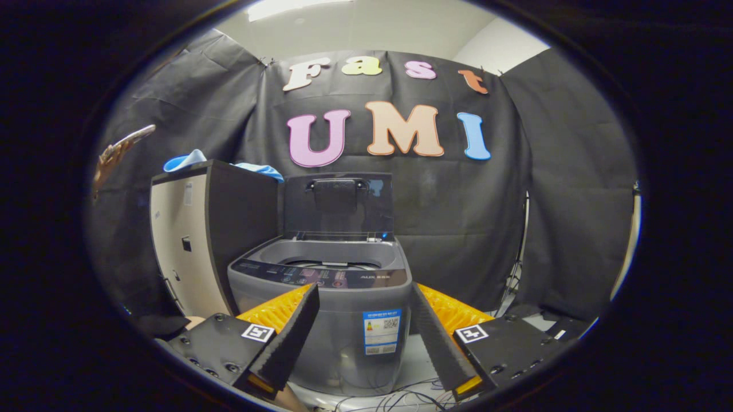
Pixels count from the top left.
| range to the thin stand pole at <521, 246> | 78.7 cm |
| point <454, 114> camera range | 74.7 cm |
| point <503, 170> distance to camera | 75.1 cm |
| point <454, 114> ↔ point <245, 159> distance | 105.8 cm |
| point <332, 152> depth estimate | 75.7 cm |
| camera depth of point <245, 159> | 73.4 cm |
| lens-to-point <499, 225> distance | 78.4 cm |
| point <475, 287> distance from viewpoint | 81.2 cm |
